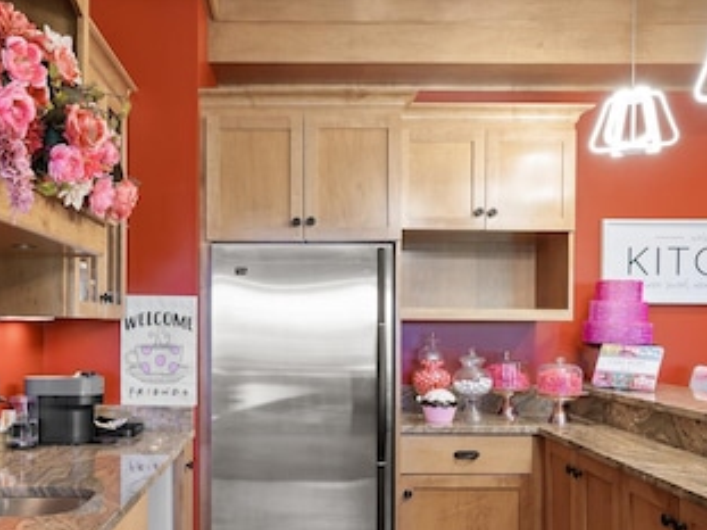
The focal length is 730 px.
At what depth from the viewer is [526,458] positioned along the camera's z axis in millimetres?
3385

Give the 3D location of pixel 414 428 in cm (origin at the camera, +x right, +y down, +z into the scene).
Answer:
(28, 76, 335)

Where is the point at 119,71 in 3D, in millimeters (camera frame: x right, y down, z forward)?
(-936, -761, 2921)

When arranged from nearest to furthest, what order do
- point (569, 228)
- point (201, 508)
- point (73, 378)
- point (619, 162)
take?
point (73, 378) < point (201, 508) < point (569, 228) < point (619, 162)

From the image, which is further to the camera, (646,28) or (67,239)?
(646,28)

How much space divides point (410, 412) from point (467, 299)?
71 centimetres

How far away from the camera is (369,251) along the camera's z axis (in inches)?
130

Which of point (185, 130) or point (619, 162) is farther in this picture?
point (619, 162)

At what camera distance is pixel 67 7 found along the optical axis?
2230 millimetres

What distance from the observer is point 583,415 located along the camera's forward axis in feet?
12.6

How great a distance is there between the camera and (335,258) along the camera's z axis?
3.28m

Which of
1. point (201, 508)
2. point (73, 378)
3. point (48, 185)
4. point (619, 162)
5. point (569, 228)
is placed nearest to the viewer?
point (48, 185)

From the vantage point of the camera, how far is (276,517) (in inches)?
125

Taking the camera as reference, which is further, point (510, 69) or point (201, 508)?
point (510, 69)

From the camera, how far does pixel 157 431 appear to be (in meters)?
3.01

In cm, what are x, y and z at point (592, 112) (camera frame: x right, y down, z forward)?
(134, -85, 442)

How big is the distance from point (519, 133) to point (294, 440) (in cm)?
185

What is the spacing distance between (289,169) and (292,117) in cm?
24

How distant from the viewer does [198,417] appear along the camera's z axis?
3.19m

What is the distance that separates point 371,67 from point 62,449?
2490 mm

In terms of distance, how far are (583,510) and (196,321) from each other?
1809 millimetres

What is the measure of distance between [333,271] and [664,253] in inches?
85.3

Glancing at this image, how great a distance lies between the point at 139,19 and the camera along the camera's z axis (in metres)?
3.37
